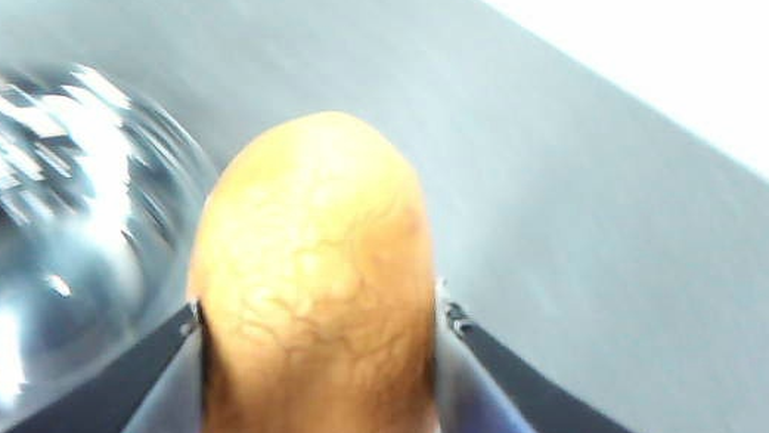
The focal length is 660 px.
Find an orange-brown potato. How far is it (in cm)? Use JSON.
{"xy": [313, 259], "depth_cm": 11.6}
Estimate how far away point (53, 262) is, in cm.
49.1
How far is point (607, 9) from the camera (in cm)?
66.2
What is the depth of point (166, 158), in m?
0.435
